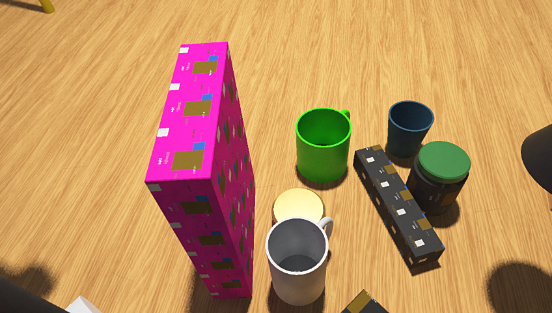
<question>From this vantage point, how far off is the point at (297,85)?</question>
<answer>The distance between the lens and the point at (297,85) is 81.1 cm.</answer>
<question>Where along the depth axis is the box located at (207,170), counting from the camera?</question>
<answer>The depth of the box located at (207,170) is 30.4 cm.</answer>
<question>camera to the jar located at (438,177) distance pls</question>
<answer>In camera coordinates, the jar located at (438,177) has a depth of 50.9 cm.</answer>
<question>closest to cam between the cup located at (409,120) and the point at (407,237)?</question>
<answer>Of the cup located at (409,120) and the point at (407,237), the lower depth value goes to the point at (407,237).</answer>
<question>The point at (172,63) vs the point at (424,184): is the first one nearer the camera? (Y/N)</question>
<answer>N.</answer>
<question>Is the point at (282,154) more than 35 cm from where the picture was taken? (Y/N)</question>
<answer>Y.</answer>
<question>What distance is there between the box located at (207,170) and the cup located at (409,120)?</question>
<answer>distance from the box located at (207,170) to the cup located at (409,120) is roughly 47.1 cm</answer>
<question>How far away from the viewer does the point at (312,109) sit?</question>
<answer>The point at (312,109) sits 62.2 cm from the camera.</answer>
